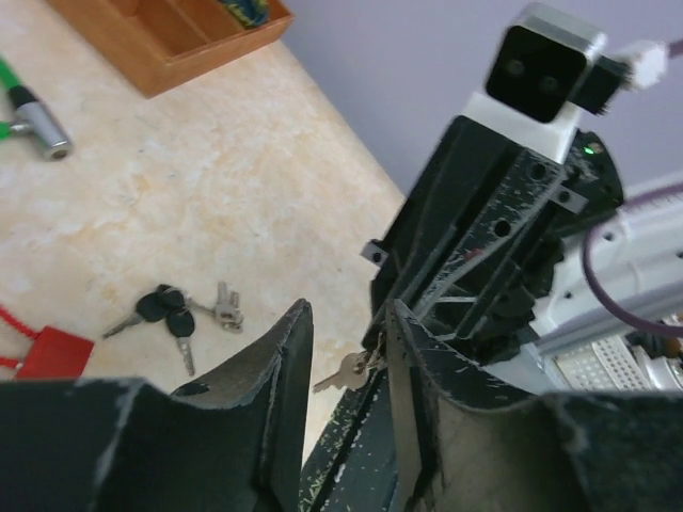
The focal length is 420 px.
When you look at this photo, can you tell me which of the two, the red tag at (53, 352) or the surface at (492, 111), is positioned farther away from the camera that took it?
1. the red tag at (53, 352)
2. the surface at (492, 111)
1
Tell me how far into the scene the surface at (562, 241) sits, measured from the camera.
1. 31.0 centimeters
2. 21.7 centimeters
1
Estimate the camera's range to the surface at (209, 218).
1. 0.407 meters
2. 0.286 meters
1
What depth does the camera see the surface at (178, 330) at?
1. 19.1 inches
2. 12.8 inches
2
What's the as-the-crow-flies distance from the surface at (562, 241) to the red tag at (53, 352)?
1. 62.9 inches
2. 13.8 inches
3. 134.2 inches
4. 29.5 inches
2
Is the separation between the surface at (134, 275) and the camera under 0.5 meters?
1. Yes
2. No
1
